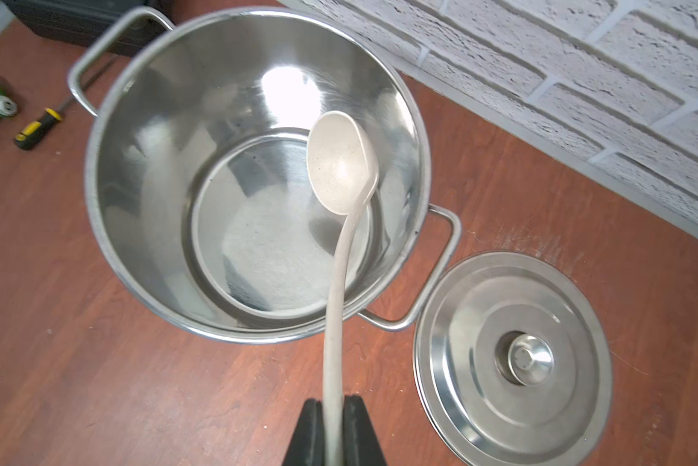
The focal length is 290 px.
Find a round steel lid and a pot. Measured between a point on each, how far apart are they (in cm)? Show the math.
Round steel lid: at (511, 353), depth ≈ 34.9 cm
Pot: at (215, 230), depth ≈ 36.9 cm
Gap in the image plane ≈ 39.4 cm
Depth gap = 36.9 - 34.9 = 2.0 cm
Total distance = sqrt(gap in the image plane^2 + depth gap^2) = sqrt(39.4^2 + 2.0^2) = 39.5 cm
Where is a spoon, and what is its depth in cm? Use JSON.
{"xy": [343, 166], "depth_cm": 25.9}
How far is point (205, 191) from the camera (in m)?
0.377
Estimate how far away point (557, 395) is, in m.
0.354
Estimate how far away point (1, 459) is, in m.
0.312
